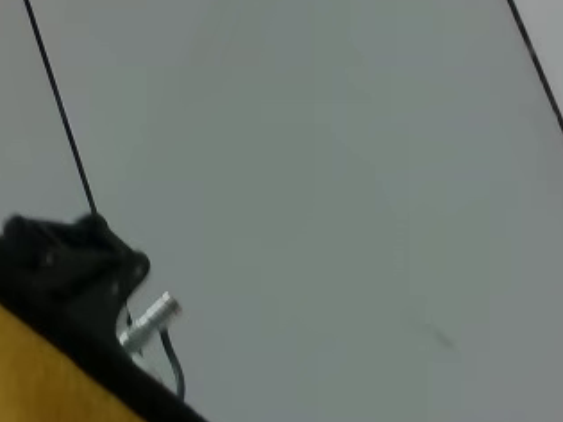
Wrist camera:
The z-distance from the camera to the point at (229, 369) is 81.3 cm.
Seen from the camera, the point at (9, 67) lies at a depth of 88.4 cm.
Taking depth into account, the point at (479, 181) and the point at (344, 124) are 11.9 cm apart.
